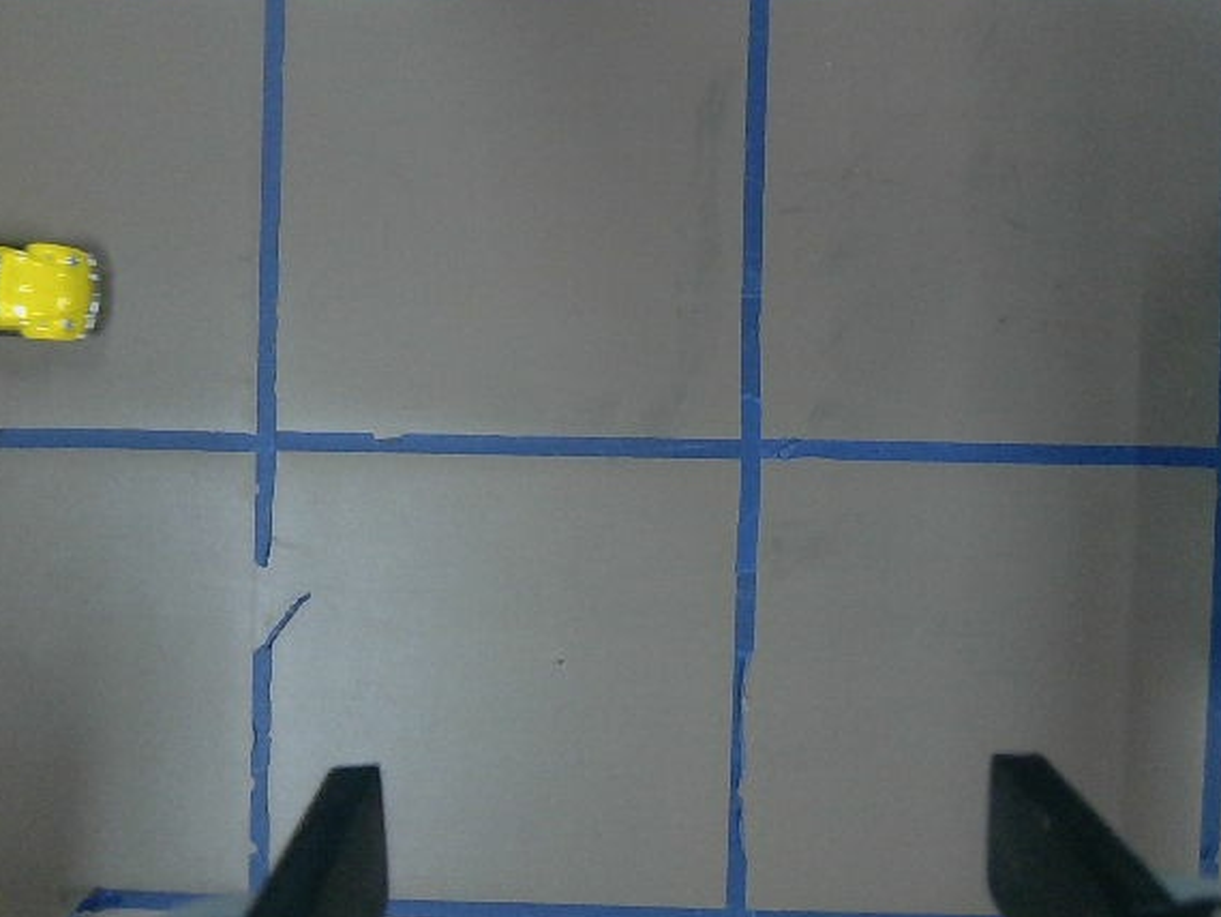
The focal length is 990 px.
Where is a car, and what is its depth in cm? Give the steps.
Pixel: (37, 292)
Edges: (4, 332), (10, 247)
Size in the image = sqrt((10 - 4)^2 + (332 - 247)^2) = 85 px
True size: about 4.2 cm
Distance from the camera = focal length * true size / size in the image = 990 * 4.2 / 85 = 48.9 cm
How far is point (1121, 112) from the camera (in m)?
0.494
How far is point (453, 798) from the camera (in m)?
0.509
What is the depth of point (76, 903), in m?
0.515
